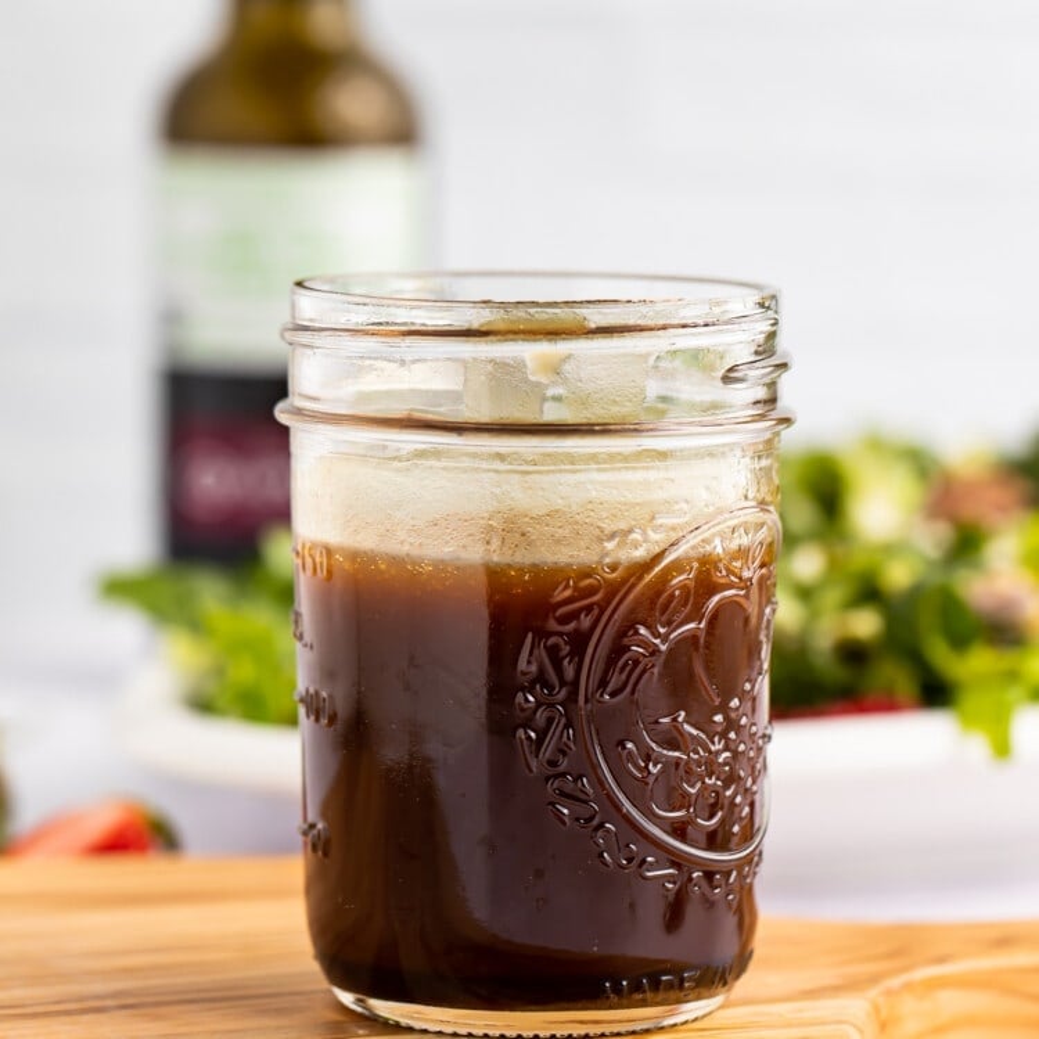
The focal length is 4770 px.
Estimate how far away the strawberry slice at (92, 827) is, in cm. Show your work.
Edge pixels: (7, 845), (178, 839)
Physical span ≈ 2.9 cm
Span in pixels = √((178 - 7)² + (845 - 839)²) = 171 px
Depth = focal length × physical span / span in pixels = 4770 × 2.9 / 171 = 80.9 cm
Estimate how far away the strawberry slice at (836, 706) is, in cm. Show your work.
Edge pixels: (772, 714), (915, 703)
Physical span ≈ 2.5 cm
Span in pixels = √((915 - 772)² + (714 - 703)²) = 143 px
Depth = focal length × physical span / span in pixels = 4770 × 2.5 / 143 = 83.4 cm
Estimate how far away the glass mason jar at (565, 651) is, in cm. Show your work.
Edge pixels: (531, 273), (531, 1033)
Physical span ≈ 10.2 cm
Span in pixels = 1033 - 273 = 760 px
Depth = focal length × physical span / span in pixels = 4770 × 10.2 / 760 = 64.0 cm
